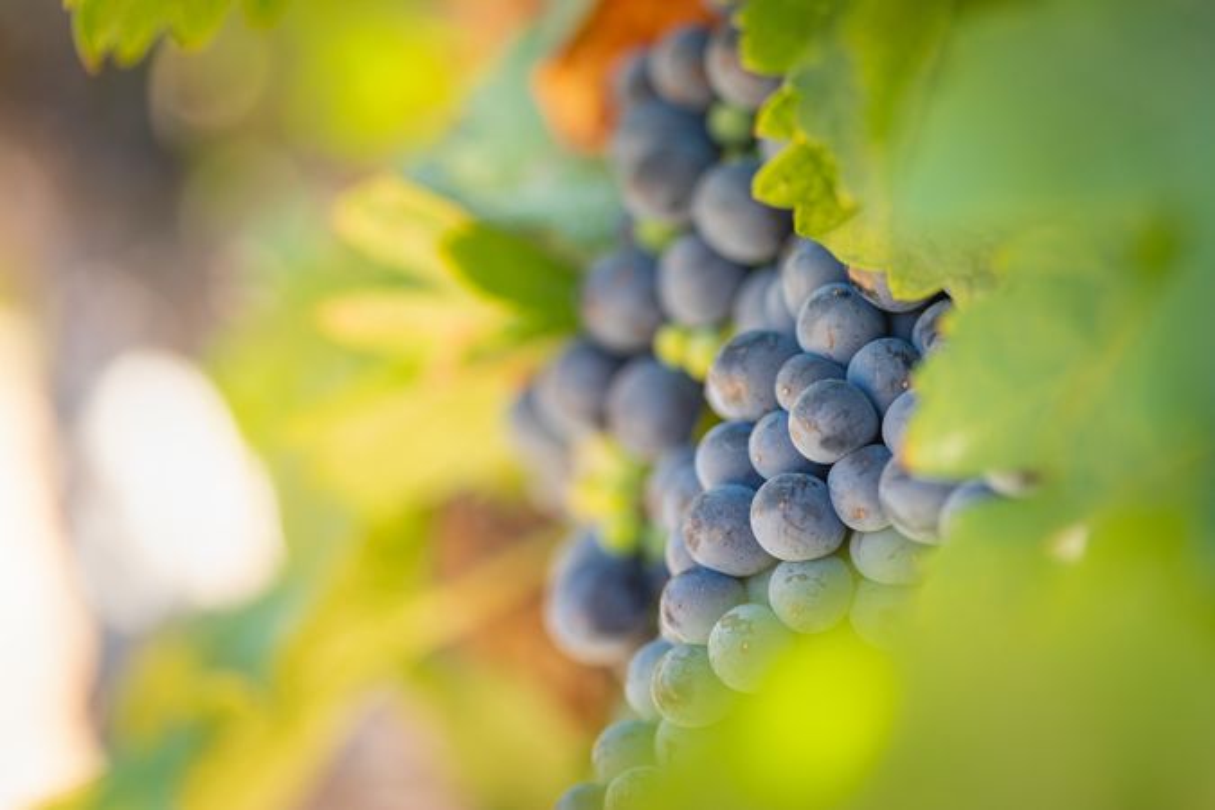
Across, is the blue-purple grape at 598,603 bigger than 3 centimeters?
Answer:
nope
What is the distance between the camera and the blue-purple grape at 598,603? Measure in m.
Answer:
0.327 meters
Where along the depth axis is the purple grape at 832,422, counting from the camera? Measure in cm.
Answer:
26.1 centimeters
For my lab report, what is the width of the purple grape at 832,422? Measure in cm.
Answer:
1.1 centimeters
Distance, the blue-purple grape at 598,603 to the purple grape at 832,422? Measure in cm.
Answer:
7.9 centimeters
